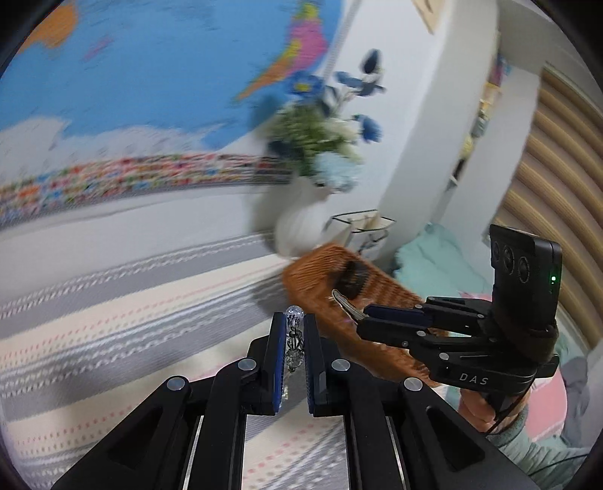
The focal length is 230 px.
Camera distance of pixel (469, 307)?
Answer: 17 cm
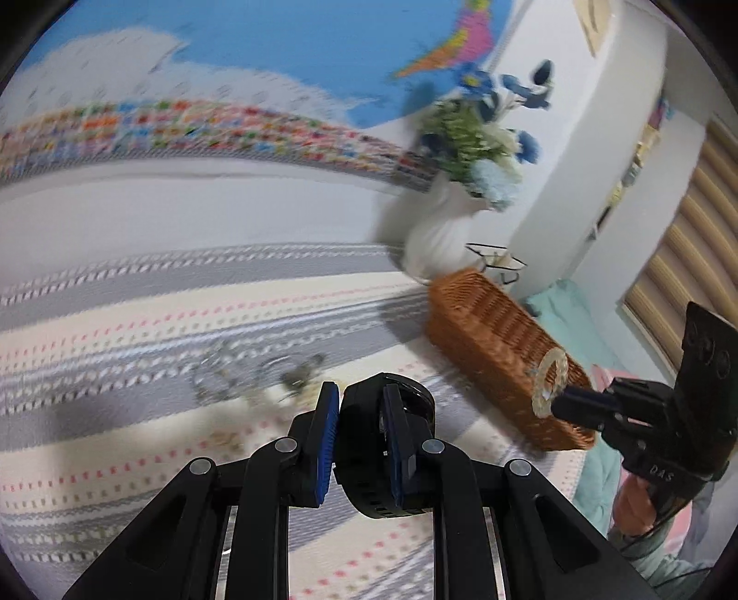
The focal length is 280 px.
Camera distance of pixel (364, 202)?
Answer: 40 cm
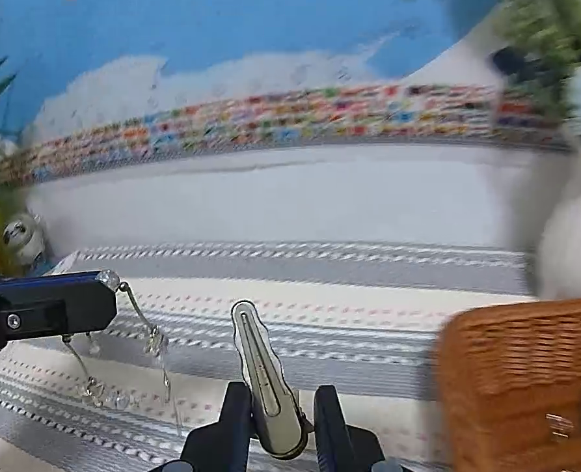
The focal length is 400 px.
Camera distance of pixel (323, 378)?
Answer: 30 cm
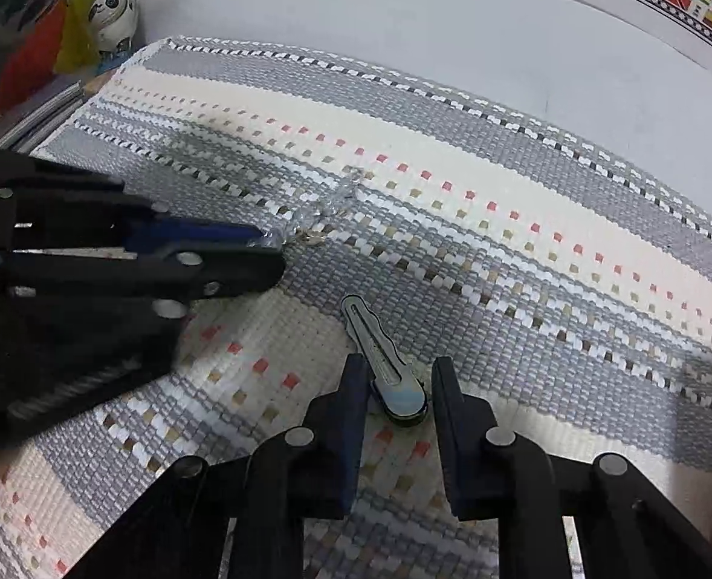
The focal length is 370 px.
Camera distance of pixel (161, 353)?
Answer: 8 cm
